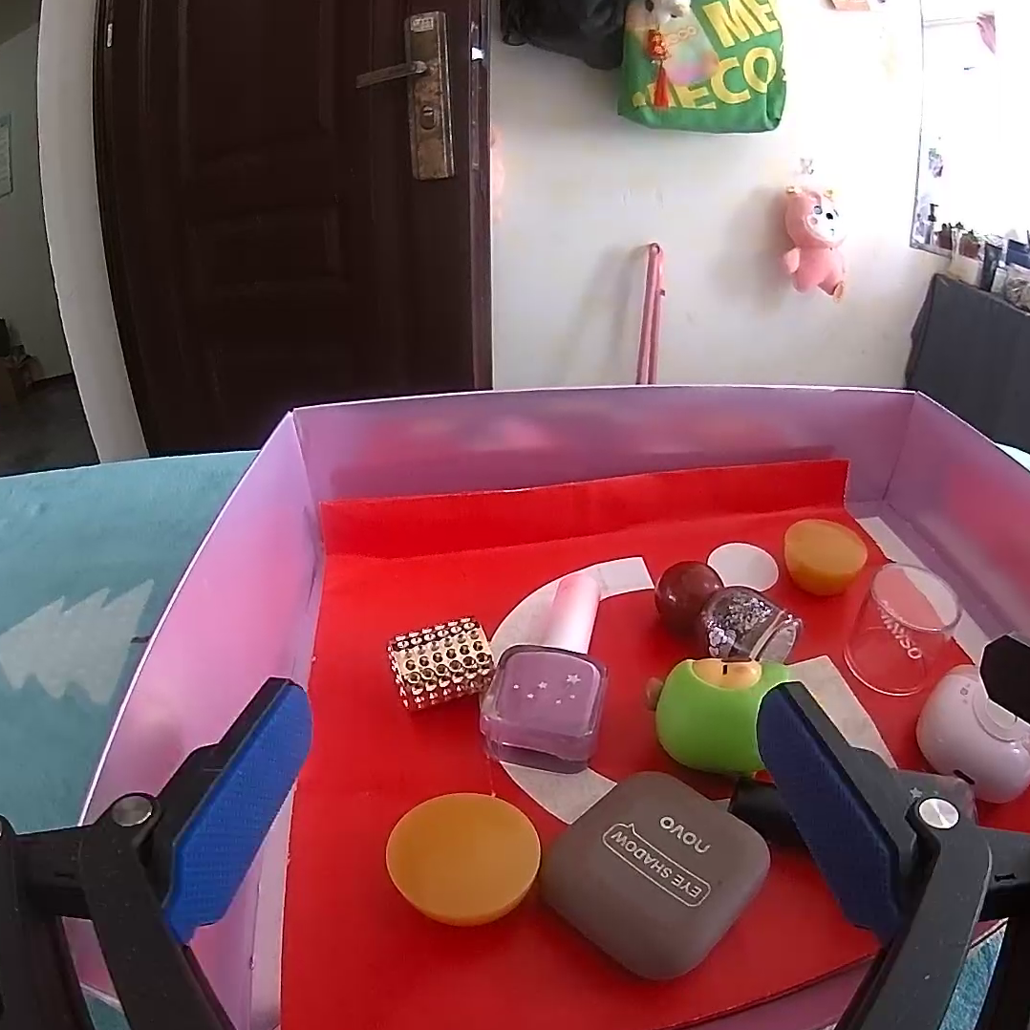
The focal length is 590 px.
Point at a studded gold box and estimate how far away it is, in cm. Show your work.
Location: (441, 670)
Endpoints: (394, 677), (491, 650)
Size in pixels = sqrt((491 - 394)**2 + (677 - 650)**2) = 101 px
Actual size ~ 3.2 cm
Depth = focal length * actual size / size in pixels = 590 * 3.2 / 101 = 18.7 cm
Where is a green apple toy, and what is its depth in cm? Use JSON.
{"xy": [714, 713], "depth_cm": 14.9}
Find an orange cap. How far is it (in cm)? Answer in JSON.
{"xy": [462, 856], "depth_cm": 12.6}
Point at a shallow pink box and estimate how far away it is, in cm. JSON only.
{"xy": [203, 574], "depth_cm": 14.4}
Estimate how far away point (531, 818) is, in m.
0.15
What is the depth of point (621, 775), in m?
0.17
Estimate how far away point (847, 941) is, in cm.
11.1
